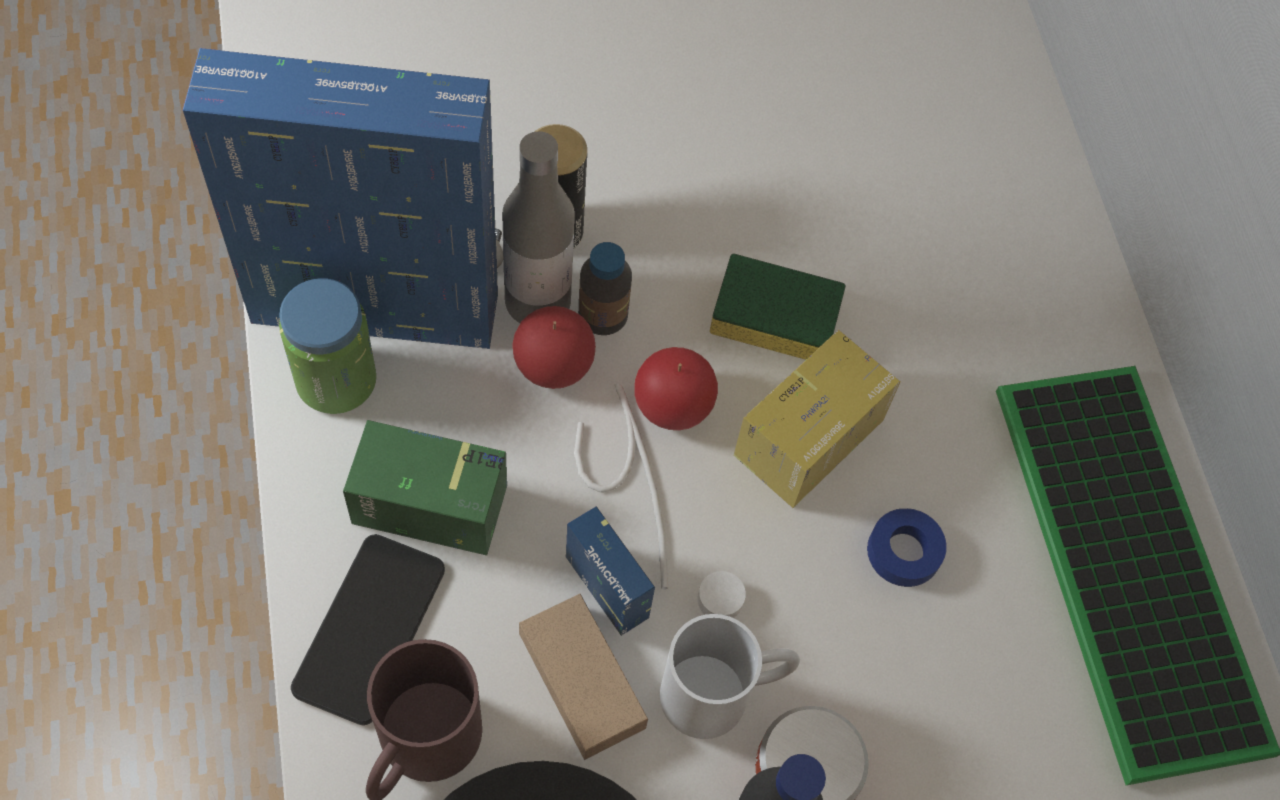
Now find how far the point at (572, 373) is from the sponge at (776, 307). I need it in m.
Approx. 0.20 m.

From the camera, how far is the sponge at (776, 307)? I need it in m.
Approx. 1.40 m.

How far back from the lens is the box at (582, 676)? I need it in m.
Approx. 1.24 m.

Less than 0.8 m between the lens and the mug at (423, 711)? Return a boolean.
False

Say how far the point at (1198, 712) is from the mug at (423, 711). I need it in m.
Approx. 0.62 m.

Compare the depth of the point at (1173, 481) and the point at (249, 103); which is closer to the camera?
The point at (249, 103).

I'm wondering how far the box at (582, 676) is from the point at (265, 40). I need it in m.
Approx. 0.72 m.

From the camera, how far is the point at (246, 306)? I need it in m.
Approx. 1.37 m.

